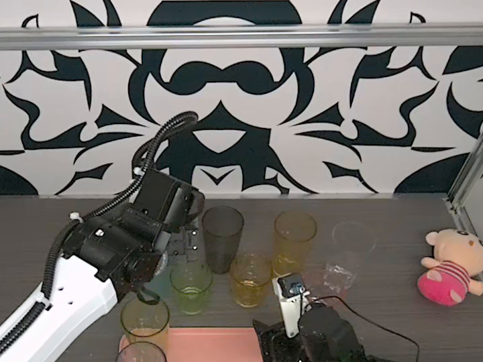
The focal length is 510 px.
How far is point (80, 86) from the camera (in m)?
1.062
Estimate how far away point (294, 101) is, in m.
1.099
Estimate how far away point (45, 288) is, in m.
0.485
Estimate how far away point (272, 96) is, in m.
1.079
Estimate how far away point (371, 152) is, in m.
1.204
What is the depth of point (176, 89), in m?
1.073
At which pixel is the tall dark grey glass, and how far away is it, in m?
(225, 224), 1.015 m
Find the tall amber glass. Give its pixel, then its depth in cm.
(294, 229), 100.2 cm
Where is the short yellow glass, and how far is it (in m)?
(249, 273), 1.046 m
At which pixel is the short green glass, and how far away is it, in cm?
(191, 286), 106.1 cm
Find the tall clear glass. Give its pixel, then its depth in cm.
(351, 241), 98.1 cm
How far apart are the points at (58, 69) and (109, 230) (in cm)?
63.1
